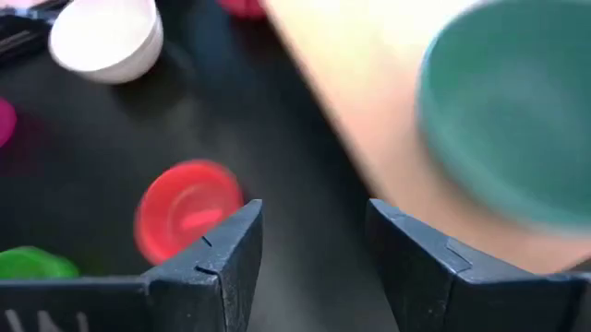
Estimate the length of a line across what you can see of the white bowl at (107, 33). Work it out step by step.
Real size ≈ 16.5 cm
Edge pixels: (49, 41), (162, 41)
Apparent size = 162 − 49 = 113 px
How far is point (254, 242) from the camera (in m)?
0.088
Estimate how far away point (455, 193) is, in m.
0.220
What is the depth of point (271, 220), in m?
0.374
